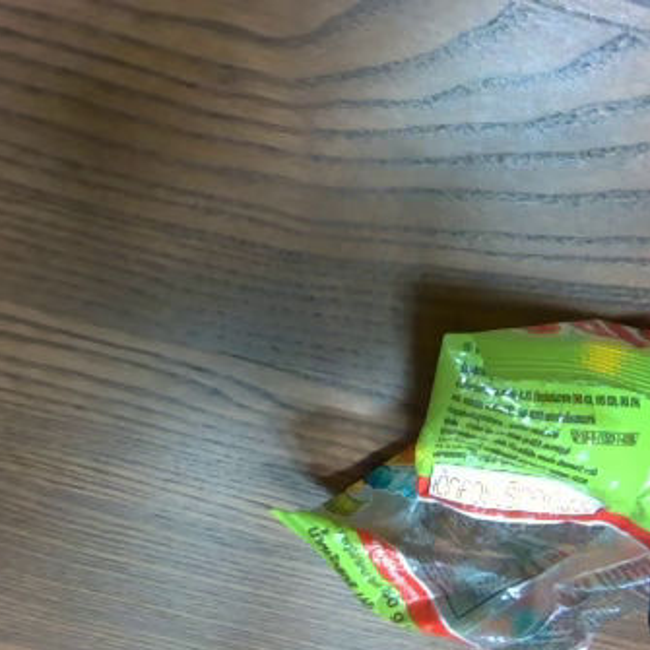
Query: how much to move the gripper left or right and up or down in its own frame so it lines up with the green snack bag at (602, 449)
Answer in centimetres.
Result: Right by 7.5 cm; down by 2.2 cm.
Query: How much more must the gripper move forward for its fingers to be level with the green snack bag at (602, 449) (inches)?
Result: Roughly 2.5 in.
